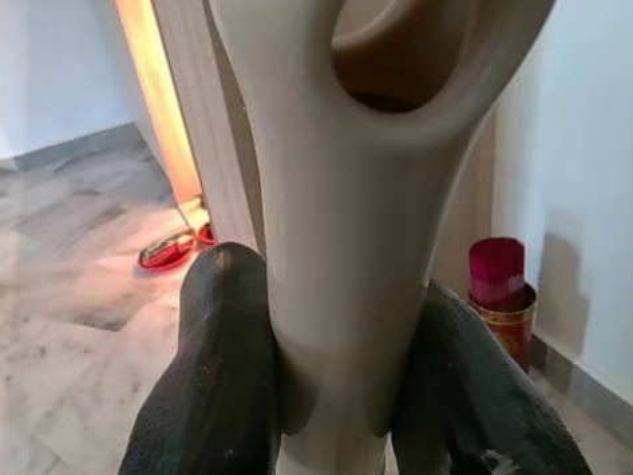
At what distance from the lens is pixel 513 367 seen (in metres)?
0.07

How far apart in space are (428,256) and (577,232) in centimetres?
90.6

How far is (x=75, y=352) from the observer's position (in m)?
1.27

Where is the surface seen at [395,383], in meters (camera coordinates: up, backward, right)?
(-0.021, -0.079, 0.011)

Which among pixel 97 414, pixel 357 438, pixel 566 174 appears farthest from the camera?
pixel 97 414

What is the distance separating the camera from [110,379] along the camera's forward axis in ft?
3.87

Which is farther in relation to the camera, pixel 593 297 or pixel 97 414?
pixel 97 414

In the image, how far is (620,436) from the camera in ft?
2.97

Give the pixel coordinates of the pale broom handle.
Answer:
[355,204]

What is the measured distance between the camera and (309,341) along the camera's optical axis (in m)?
0.07

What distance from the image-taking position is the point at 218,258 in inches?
3.45

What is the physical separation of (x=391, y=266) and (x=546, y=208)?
93.8cm

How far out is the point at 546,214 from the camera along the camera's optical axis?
926mm

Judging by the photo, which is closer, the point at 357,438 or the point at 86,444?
the point at 357,438

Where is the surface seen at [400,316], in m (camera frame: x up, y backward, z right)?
(-0.010, -0.070, 0.011)

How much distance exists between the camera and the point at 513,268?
88.7cm

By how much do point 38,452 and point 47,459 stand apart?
32 mm

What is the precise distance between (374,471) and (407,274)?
49 mm

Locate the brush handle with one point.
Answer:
[355,177]
